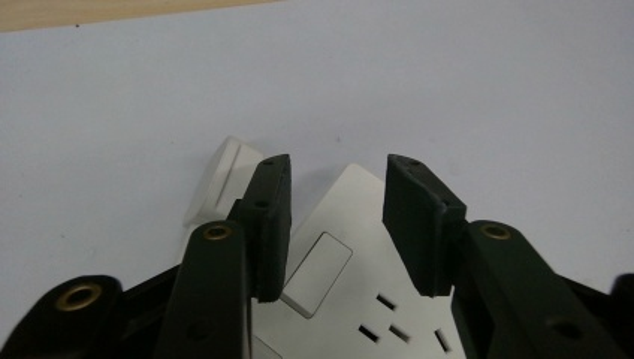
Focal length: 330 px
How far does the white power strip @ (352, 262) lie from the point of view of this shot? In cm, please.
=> roughly 12 cm
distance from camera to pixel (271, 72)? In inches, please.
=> roughly 7 in
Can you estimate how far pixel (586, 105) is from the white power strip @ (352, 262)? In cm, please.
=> roughly 20 cm
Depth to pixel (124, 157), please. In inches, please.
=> roughly 6 in
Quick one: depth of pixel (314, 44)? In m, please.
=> roughly 0.20 m
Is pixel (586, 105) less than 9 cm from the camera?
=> no
